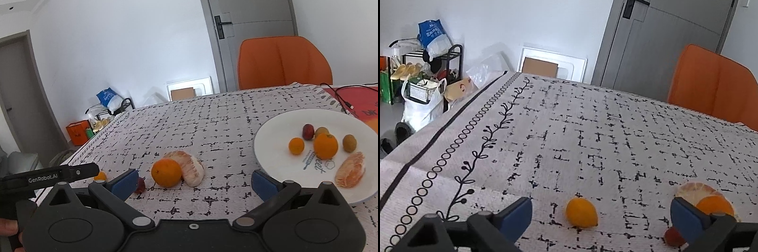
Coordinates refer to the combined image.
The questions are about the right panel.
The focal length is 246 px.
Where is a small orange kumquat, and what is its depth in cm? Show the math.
Pixel: (582, 212)
Edge pixels: (565, 213), (597, 213)
Size in pixels = 597 - 565 = 32 px
True size ≈ 2.7 cm
Depth = focal length · true size / size in pixels = 246 · 2.7 / 32 = 20.8 cm
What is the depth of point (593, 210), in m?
0.196
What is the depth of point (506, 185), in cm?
21.0
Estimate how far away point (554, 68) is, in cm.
160.6
